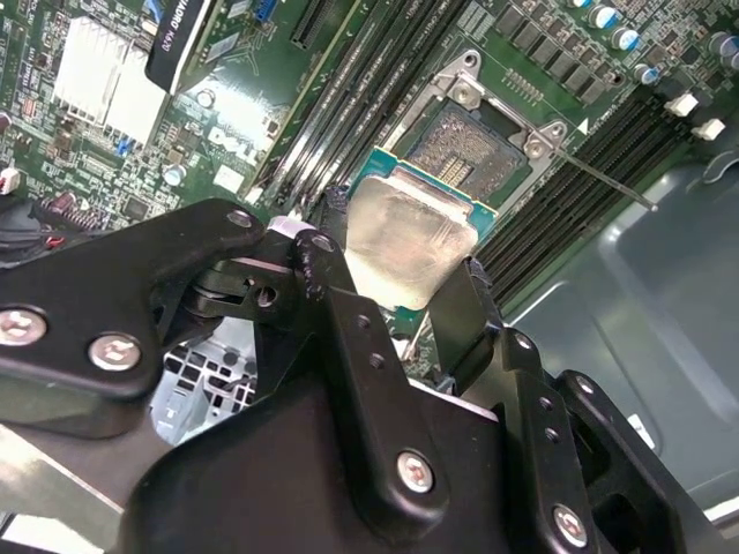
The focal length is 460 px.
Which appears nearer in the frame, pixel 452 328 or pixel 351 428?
pixel 351 428

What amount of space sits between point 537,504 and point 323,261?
65mm

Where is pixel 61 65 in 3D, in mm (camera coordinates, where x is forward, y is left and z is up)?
(200, 135, 93)

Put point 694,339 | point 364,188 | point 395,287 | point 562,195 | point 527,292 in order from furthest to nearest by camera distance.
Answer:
point 527,292 → point 562,195 → point 694,339 → point 395,287 → point 364,188

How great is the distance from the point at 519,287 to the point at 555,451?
20.4 centimetres

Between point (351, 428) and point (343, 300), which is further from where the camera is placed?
point (343, 300)

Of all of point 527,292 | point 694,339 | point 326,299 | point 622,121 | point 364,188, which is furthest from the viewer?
point 527,292

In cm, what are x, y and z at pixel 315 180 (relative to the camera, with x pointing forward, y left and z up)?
(23.8, 2.7, 4.9)

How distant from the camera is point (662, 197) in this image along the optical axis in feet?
0.774

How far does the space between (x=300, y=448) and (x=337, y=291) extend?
0.035m

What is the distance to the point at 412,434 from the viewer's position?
67 mm

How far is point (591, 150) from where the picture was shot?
224mm

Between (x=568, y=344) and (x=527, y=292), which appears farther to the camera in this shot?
(x=527, y=292)

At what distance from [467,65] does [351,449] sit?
19.0 cm

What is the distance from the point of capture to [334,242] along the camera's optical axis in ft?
0.387

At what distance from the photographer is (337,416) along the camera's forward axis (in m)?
0.071

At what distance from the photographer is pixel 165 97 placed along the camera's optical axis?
0.210 meters

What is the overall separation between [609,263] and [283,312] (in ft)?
0.660

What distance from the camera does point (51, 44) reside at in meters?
0.204

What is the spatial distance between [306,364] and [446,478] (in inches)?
1.45

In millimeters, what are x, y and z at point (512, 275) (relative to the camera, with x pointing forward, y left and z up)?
(271, -86, 0)

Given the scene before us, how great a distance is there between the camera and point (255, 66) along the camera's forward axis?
208 mm

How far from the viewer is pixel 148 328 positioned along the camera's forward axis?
0.218 ft
